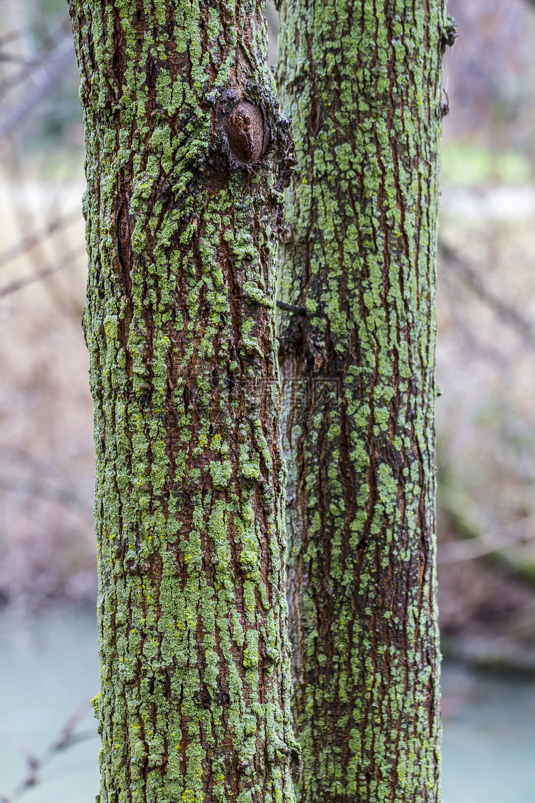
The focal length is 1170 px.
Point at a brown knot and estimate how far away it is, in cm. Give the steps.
Location: (246, 132)
Edge pixels: (244, 100), (247, 162)
Apparent size = √((247 − 244)² + (162 − 100)²) = 62 px
Physical size ≈ 5.5 cm
Distance from the camera = focal length × physical size ÷ apparent size = 1170 × 5.5 ÷ 62 = 103.8 cm
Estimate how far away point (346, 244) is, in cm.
131.7
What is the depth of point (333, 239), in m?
1.323
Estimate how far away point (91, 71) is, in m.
1.054
